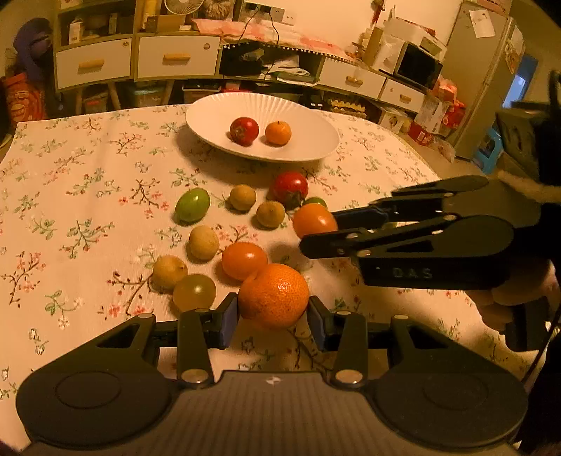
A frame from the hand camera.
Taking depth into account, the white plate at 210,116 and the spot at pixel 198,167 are 10.4 cm apart.
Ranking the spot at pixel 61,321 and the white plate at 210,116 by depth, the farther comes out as the white plate at 210,116.
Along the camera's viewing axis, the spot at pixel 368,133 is 49.9 cm out.
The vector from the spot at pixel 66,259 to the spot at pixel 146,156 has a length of 16.3 cm.
